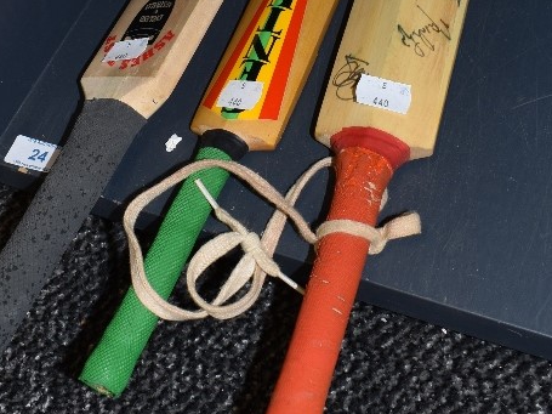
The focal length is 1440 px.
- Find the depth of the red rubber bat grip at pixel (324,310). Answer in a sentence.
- The camera sees the red rubber bat grip at pixel (324,310) at a depth of 64.4 cm.
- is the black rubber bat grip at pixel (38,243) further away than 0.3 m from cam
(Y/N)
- Y
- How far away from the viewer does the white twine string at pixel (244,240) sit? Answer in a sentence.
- Along the camera's viewing axis, the white twine string at pixel (244,240) is 69.3 cm out.
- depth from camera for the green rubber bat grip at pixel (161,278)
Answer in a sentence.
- The estimated depth of the green rubber bat grip at pixel (161,278) from the camera is 68.5 cm.
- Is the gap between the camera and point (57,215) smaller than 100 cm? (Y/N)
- Y
